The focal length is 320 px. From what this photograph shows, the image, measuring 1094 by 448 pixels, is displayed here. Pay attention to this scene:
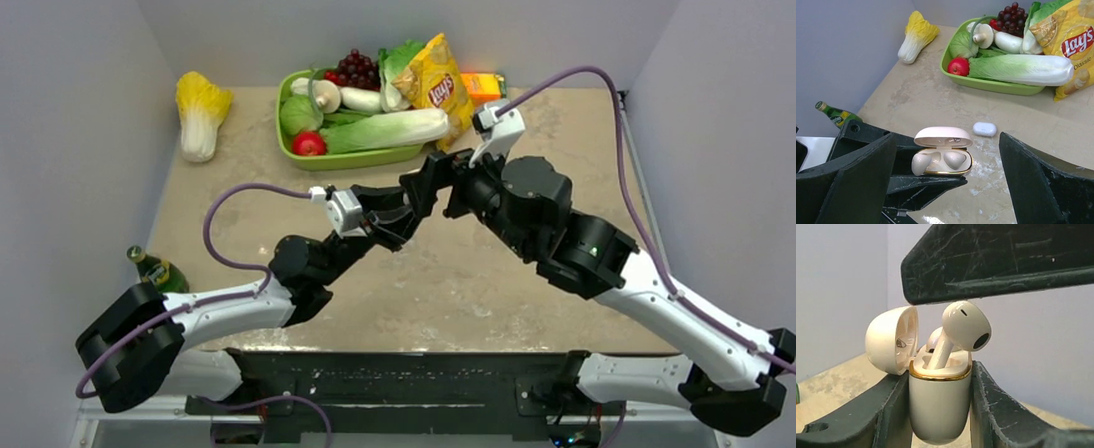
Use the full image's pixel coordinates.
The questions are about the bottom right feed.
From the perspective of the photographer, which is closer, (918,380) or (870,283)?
(918,380)

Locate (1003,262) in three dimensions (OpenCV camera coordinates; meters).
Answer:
(0.015, -0.019, 0.081)

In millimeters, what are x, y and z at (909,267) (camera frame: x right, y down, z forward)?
(-9, -18, 85)

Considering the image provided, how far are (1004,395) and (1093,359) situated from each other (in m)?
0.630

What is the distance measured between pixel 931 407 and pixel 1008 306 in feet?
2.106

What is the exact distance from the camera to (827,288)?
0.745m

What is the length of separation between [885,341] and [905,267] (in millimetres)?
30

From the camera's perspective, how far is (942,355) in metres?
0.113

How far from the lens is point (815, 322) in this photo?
74.3cm

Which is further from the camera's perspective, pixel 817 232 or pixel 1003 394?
pixel 817 232

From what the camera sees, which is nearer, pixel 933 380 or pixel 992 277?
pixel 992 277

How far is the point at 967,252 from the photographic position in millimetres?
82

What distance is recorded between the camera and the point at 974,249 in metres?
0.082

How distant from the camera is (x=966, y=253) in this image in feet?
0.270

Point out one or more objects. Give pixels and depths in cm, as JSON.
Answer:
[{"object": "charging case", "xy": [939, 418], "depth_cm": 11.2}]

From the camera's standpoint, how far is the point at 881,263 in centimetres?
87.2

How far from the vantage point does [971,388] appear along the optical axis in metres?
0.121

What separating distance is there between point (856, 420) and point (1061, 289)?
639 millimetres
